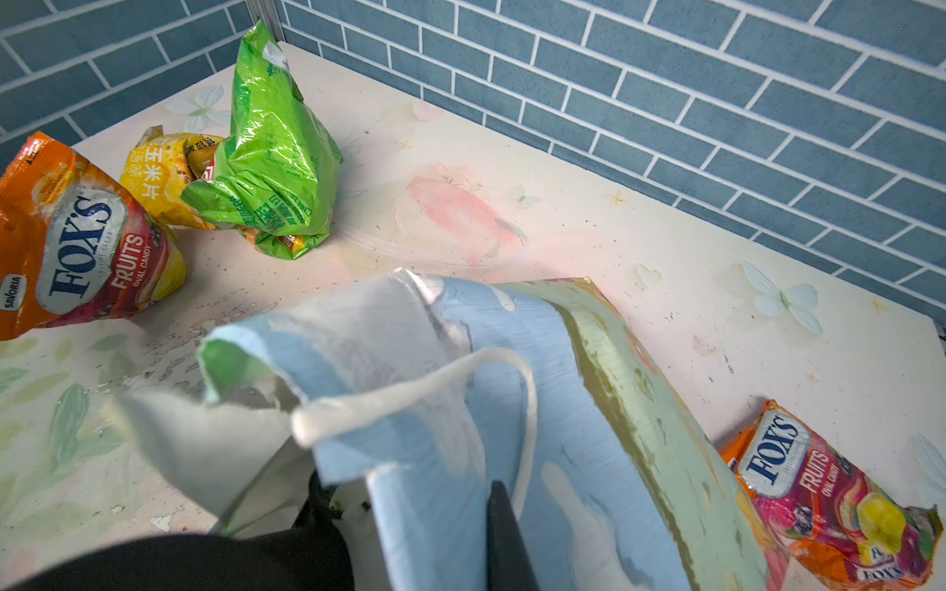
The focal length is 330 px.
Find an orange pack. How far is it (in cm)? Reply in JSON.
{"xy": [862, 540], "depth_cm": 25.2}
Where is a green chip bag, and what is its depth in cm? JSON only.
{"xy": [267, 187], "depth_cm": 30.8}
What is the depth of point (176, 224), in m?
0.377
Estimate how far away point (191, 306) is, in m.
0.332
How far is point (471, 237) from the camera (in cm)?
43.0
